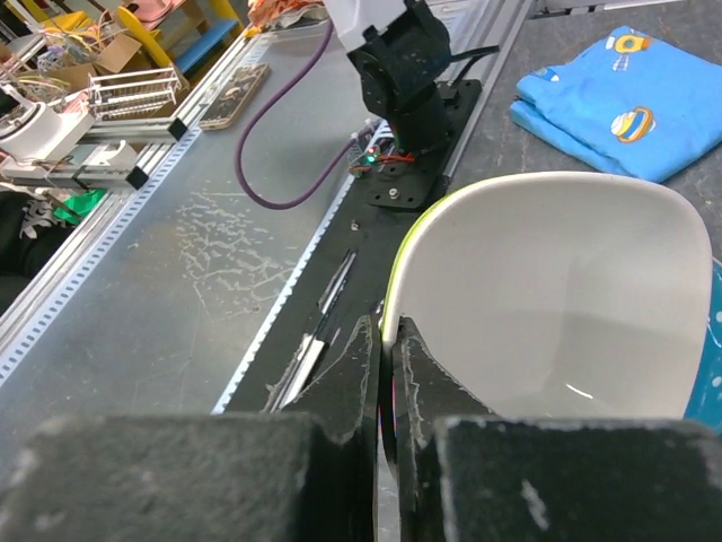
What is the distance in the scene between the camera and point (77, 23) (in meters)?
3.20

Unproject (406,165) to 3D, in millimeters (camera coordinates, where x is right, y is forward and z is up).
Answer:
(50, 526, 114)

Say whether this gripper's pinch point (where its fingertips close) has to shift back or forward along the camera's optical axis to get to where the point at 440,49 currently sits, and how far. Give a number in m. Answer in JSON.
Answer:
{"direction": "forward", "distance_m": 0.287}

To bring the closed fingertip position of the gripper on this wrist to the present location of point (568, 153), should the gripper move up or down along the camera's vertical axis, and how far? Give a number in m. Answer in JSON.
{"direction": "up", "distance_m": 0.129}

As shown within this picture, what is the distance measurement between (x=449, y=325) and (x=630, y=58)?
1.542ft

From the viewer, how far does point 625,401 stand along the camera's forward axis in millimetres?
155

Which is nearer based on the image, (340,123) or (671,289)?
(671,289)

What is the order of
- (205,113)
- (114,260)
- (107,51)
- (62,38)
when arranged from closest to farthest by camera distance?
(114,260)
(205,113)
(107,51)
(62,38)

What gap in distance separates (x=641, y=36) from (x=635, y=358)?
0.47m

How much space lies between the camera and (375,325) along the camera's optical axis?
13.2cm

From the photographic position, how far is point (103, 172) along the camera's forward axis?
0.82m

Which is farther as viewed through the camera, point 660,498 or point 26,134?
point 26,134

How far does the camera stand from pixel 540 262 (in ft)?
0.49

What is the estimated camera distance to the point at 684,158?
385 millimetres

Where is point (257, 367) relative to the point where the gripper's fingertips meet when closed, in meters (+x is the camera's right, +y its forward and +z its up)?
(-0.105, 0.315, -0.073)

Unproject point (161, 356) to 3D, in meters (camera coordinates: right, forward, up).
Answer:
(-0.211, 0.534, -0.091)

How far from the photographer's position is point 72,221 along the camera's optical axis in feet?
3.35

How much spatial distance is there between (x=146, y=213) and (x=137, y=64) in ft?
8.94

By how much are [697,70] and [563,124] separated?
0.421ft

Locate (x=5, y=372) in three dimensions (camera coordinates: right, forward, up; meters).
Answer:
(-0.451, 0.648, -0.129)

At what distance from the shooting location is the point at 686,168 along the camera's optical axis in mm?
391

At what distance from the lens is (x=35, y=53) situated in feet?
10.47

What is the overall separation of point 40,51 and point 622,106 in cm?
380.5

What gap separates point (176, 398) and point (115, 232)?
0.35 metres

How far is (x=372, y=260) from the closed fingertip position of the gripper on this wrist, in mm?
332

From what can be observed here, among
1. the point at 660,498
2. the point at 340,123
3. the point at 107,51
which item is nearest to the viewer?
the point at 660,498

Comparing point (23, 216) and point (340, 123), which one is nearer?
point (340, 123)
